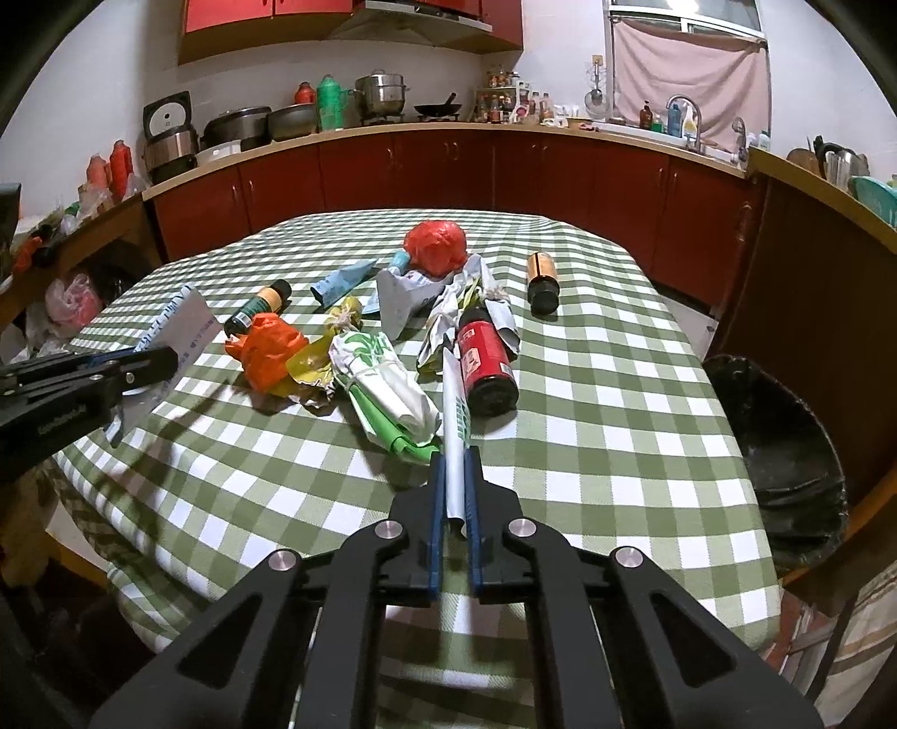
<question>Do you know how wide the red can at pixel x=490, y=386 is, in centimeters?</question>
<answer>2.2 cm</answer>
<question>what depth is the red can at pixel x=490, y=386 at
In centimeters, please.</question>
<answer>15.1 cm</answer>
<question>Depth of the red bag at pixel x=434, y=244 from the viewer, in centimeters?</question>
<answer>25.2 cm</answer>
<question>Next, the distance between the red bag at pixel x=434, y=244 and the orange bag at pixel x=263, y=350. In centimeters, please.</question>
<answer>15.2 cm</answer>
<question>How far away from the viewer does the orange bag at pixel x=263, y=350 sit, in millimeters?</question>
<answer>166 mm</answer>
